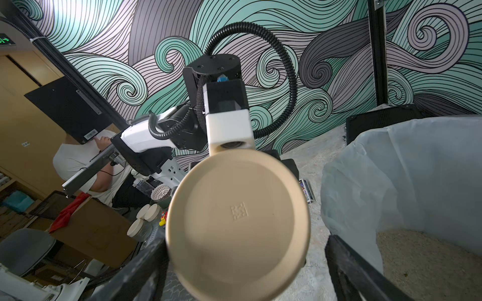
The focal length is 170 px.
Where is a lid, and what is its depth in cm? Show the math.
Position in the image: (238, 226)
Opposite edges: (166, 225), (309, 224)
Span in pixels = √((309 - 166)² + (225 - 224)²) = 143 px
Physical span ≈ 7.5 cm
Distance from the camera = focal length × physical span / span in pixels = 170 × 7.5 / 143 = 8.9 cm
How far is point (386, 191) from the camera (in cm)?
27.6
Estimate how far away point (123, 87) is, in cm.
65.4
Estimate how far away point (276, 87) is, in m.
0.71
